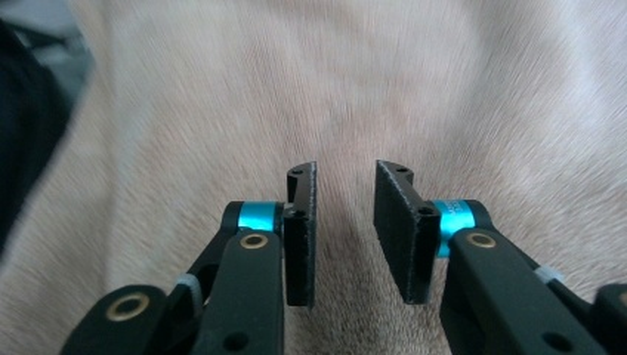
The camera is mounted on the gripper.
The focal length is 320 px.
Measure the surface at (456,308) to the surface at (286,234), straight line.
[A] 0.7 cm
[B] 2.3 cm
[C] 4.1 cm
[D] 1.3 cm
Answer: [C] 4.1 cm
Distance of the surface at (277,154) from camera < 30 cm?
[A] No
[B] Yes
Answer: [B] Yes
distance from camera to the surface at (456,308)?
[A] 6.9 cm
[B] 4.0 cm
Answer: [A] 6.9 cm
I want to know how far the surface at (402,188) is from the camera.
[A] 41.7 cm
[B] 4.0 cm
[C] 8.8 cm
[D] 19.2 cm
Answer: [C] 8.8 cm
Estimate depth: the surface at (286,234).
[A] 5.2 cm
[B] 11.5 cm
[C] 3.5 cm
[D] 7.8 cm
Answer: [D] 7.8 cm
Estimate depth: the surface at (593,283).
[A] 19.1 cm
[B] 13.1 cm
[C] 27.8 cm
[D] 40.6 cm
Answer: [B] 13.1 cm
Does the gap between the lens and the surface at (382,65) exceed 9 cm?
[A] No
[B] Yes
Answer: [B] Yes
